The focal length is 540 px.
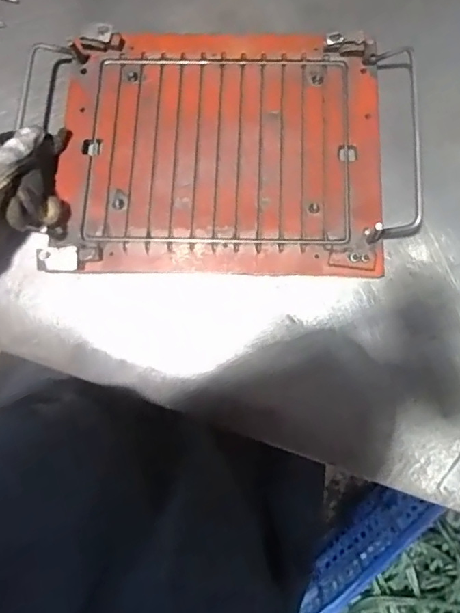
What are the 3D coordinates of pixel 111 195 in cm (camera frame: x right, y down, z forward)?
(-10.8, -10.9, 50.1)

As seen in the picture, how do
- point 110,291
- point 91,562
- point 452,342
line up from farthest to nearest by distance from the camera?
point 110,291
point 452,342
point 91,562

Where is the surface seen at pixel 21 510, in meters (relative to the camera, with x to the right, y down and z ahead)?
(-0.099, 0.093, 0.293)

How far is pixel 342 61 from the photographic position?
19.03 inches

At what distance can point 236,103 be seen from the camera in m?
0.49

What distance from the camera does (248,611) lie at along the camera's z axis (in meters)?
0.31

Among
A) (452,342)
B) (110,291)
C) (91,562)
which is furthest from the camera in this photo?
(110,291)

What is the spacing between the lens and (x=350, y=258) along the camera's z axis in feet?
1.50

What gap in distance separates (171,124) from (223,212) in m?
0.10

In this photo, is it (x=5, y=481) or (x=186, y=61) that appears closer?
(x=5, y=481)

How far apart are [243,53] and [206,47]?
3.9 centimetres

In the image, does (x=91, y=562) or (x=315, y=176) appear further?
(x=315, y=176)

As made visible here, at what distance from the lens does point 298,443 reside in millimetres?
478

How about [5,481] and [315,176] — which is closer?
[5,481]

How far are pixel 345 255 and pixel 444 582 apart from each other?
32.49 inches

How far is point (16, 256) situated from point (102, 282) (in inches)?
3.24

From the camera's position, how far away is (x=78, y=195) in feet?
1.66

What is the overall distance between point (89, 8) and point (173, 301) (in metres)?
0.33

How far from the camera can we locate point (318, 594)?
94.3 centimetres

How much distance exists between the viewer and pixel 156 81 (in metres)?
0.51

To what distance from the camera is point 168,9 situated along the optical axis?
53.1 centimetres

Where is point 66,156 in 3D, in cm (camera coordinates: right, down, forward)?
(-15.3, -14.8, 50.7)

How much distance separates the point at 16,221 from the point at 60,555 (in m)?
0.28
